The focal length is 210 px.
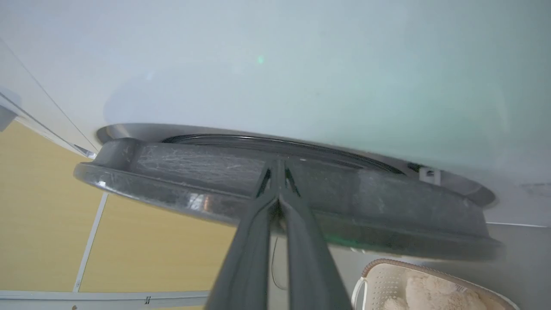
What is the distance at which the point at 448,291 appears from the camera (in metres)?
0.39

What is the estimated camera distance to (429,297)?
40.8cm

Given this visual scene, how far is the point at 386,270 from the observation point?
0.51 meters

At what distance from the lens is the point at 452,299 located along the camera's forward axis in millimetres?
386

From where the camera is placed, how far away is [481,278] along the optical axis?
0.37m

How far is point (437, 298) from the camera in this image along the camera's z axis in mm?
397

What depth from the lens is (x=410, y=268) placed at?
1.464 feet
